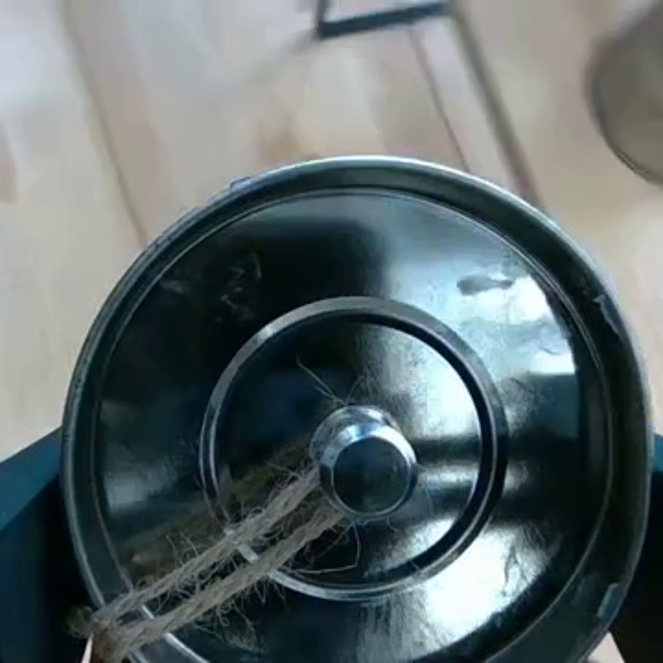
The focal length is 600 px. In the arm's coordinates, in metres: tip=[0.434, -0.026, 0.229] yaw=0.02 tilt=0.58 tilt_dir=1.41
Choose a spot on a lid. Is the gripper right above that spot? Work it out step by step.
Lid: at (361, 321)
Going straight down, the gripper lands at: (349, 432)
Gap right in the picture ≈ -0.006 m
Gap up in the picture ≈ 0.013 m
Picture right, in the arm's axes = (cos(yaw), sin(yaw)) = (cos(0.02), sin(0.02)) = (1.000, 0.020)
Picture up, in the arm's axes = (-sin(yaw), cos(yaw)) = (-0.020, 1.000)
Move = gap right × picture right + gap up × picture up = -0.006 × (1.000, 0.020) + 0.013 × (-0.020, 1.000) = (-0.006, 0.013) m
New position = tip + move = (0.434, -0.026) + (-0.006, 0.013) = (0.428, -0.013) m
Length of the move = √((-0.006)² + 0.013²) = 0.014 m
Lined up (within 0.02 m)? 0.014 < 0.02, so yes
